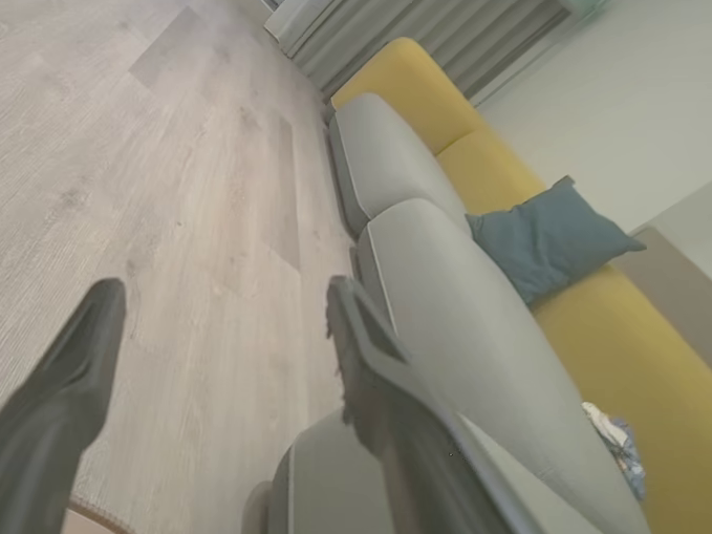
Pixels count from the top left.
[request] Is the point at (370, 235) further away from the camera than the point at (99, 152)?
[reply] yep
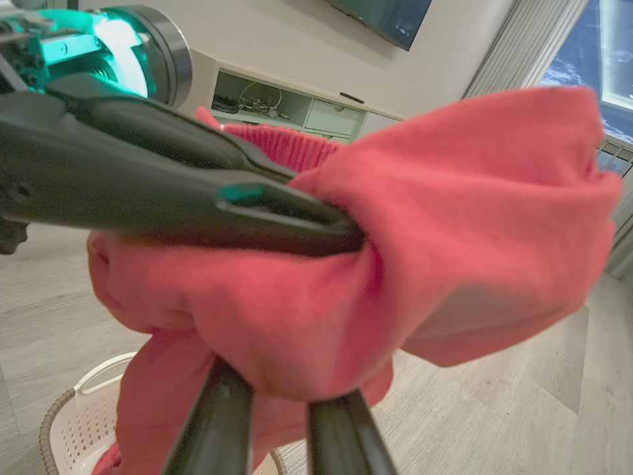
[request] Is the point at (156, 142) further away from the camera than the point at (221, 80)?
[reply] nope
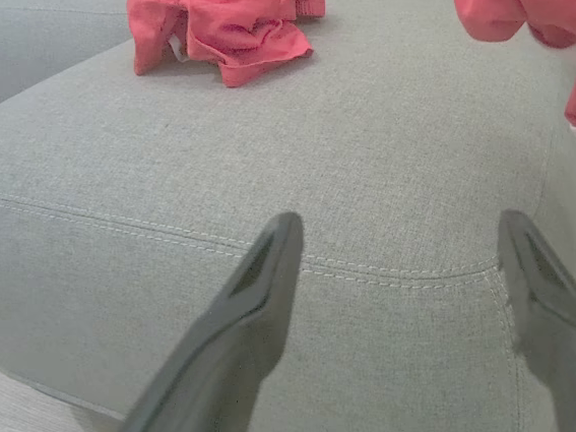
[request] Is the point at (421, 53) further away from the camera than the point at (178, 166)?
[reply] yep
